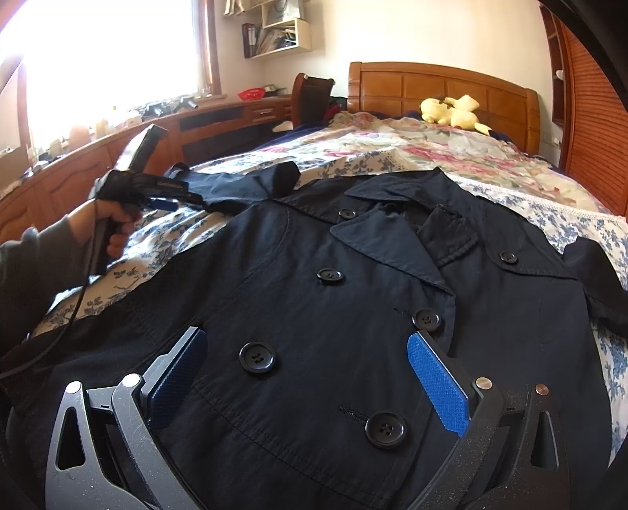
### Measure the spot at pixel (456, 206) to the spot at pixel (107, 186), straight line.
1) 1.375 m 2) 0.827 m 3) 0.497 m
3

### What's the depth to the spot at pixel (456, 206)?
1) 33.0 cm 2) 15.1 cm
1

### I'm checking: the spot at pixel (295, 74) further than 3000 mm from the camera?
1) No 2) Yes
1

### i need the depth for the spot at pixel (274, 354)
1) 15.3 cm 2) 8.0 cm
1

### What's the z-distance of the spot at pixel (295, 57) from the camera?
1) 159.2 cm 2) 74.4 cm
1

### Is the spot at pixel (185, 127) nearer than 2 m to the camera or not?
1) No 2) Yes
2

